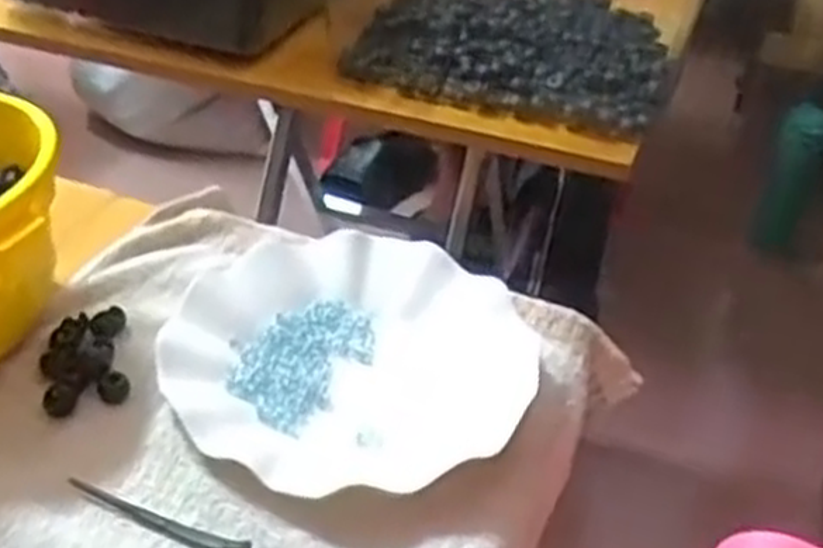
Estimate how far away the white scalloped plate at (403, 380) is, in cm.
54.6
